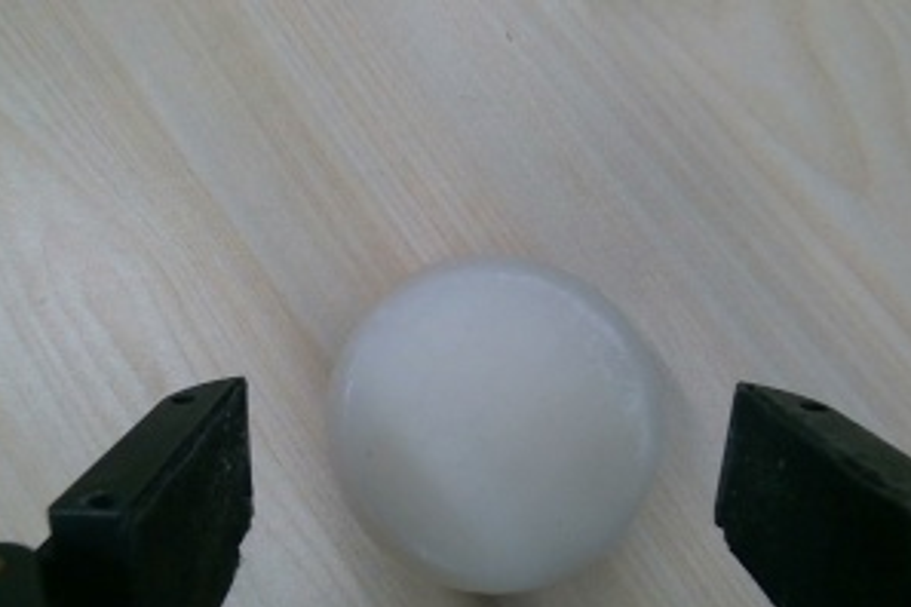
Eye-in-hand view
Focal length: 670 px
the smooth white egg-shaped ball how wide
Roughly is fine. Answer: Around 6 centimetres across.
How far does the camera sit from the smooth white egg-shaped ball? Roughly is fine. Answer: 12 centimetres from the camera.
